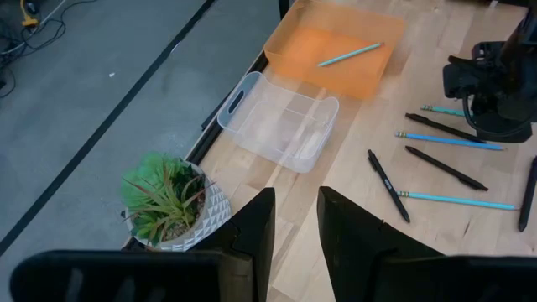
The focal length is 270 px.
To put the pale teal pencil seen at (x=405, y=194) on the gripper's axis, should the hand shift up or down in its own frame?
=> Down.
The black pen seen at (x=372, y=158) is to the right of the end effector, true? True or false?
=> True.
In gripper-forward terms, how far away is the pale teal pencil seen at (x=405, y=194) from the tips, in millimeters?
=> 323 millimeters.
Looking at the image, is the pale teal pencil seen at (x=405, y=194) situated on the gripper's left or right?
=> Right.
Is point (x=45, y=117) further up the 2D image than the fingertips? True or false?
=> True.
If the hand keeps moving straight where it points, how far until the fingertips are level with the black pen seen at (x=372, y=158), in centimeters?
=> 37.6 centimeters.
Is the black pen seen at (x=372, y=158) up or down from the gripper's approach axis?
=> Down.
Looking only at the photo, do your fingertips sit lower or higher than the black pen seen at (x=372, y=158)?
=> Lower.
